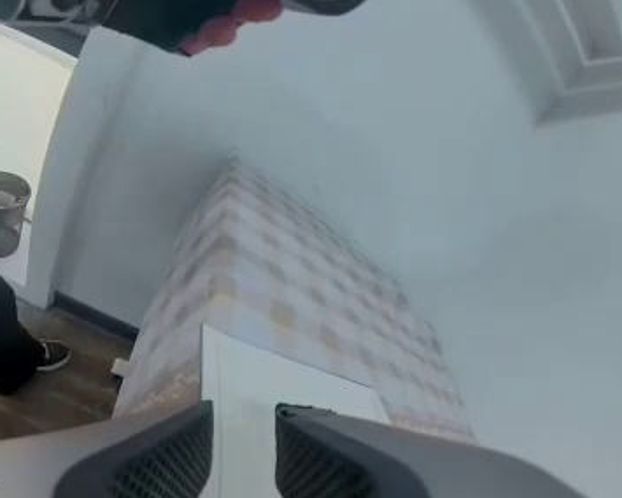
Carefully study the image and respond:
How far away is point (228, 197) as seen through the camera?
1.282 feet

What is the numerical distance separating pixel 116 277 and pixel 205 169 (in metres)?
0.475

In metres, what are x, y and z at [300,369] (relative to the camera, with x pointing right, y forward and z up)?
(-0.006, 0.222, -0.106)

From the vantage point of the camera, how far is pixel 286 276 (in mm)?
337

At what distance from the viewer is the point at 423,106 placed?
0.651 metres

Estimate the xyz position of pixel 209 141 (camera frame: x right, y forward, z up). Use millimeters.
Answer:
(-235, 588, 268)

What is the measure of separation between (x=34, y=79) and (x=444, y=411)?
1461mm

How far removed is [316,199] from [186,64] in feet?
1.518

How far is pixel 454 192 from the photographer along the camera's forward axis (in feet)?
2.608

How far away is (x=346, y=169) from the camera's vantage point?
700 millimetres

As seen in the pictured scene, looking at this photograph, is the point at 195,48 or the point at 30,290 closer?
the point at 195,48

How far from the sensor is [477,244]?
0.733m

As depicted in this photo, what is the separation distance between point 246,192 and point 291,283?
216mm

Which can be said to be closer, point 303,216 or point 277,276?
point 277,276

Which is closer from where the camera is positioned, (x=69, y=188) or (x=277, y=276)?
(x=277, y=276)

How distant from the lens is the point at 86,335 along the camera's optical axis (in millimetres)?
709

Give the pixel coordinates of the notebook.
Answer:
(239, 419)

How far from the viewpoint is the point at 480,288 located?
0.660 metres
